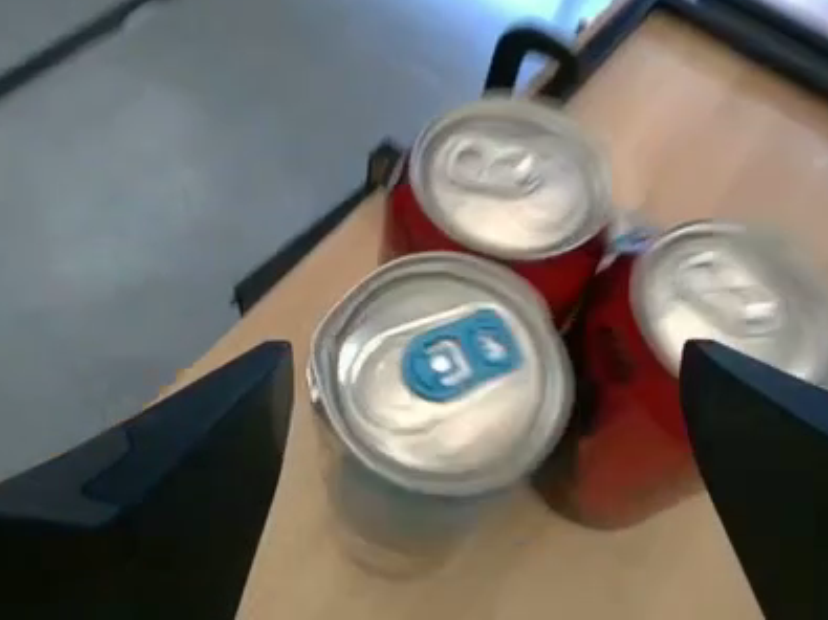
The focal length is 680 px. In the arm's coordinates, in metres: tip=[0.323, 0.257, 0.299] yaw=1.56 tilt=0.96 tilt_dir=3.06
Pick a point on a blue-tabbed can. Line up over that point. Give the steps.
Blue-tabbed can: at (443, 390)
Going straight down, the gripper lands at: (454, 428)
Offset right in the picture ≈ -0.002 m
Offset up in the picture ≈ 0.007 m
Picture right, in the arm's axes = (cos(yaw), sin(yaw)) = (cos(1.56), sin(1.56)) = (0.011, 1.000)
Picture up, in the arm's axes = (-sin(yaw), cos(yaw)) = (-1.000, 0.011)
Move = offset right * picture right + offset up * picture up = -0.002 * (0.011, 1.000) + 0.007 * (-1.000, 0.011) = (-0.007, -0.002) m
New position = tip + move = (0.323, 0.257) + (-0.007, -0.002) = (0.316, 0.255) m
Length of the move = sqrt((-0.007)^2 + (-0.002)^2) = 0.007 m
Lined up already (within 0.02 m)? 0.007 < 0.02, so yes
